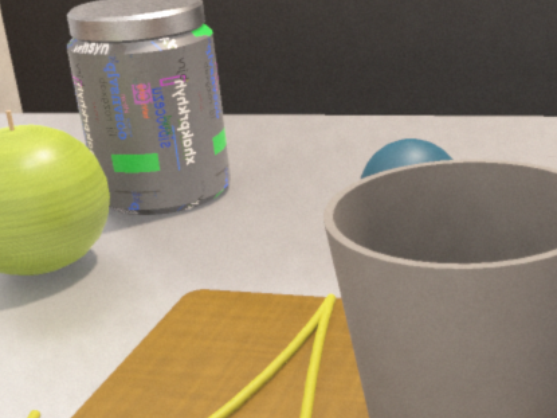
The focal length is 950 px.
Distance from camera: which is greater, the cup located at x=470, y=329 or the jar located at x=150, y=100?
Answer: the jar
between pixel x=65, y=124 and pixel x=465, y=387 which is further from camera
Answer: pixel x=65, y=124
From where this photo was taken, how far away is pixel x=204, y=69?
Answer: around 57.7 cm
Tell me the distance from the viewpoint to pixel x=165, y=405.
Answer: around 39.1 cm
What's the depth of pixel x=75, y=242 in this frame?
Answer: around 50.4 cm
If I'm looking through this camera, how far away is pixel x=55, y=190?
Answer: around 48.9 cm
